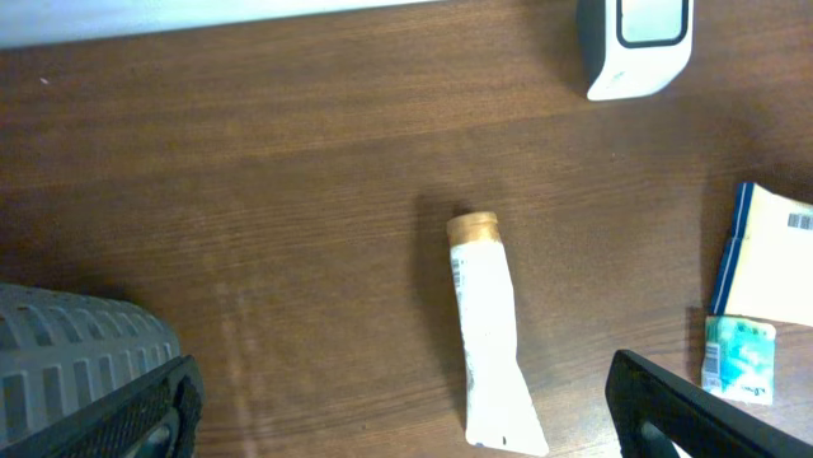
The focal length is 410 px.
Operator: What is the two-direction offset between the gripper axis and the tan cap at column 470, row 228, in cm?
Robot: 5.7 centimetres right / 9.4 centimetres down.
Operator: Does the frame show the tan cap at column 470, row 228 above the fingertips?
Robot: Yes.
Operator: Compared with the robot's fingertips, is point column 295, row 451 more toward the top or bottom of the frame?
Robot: Bottom.
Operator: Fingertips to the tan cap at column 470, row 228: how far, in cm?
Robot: 29.5 centimetres.
